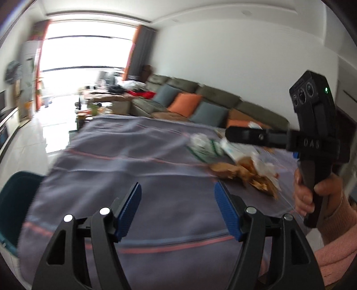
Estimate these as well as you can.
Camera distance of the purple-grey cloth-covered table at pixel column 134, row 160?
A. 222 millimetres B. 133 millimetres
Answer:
A
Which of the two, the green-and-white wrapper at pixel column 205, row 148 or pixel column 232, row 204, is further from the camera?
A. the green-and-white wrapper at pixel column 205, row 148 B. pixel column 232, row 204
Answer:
A
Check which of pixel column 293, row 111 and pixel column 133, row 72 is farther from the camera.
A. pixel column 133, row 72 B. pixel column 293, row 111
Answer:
A
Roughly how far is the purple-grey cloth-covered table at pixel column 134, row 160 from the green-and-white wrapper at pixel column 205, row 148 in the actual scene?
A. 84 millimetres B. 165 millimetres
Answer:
B
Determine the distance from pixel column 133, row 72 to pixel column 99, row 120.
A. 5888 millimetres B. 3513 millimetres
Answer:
B
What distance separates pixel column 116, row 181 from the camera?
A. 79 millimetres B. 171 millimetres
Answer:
B
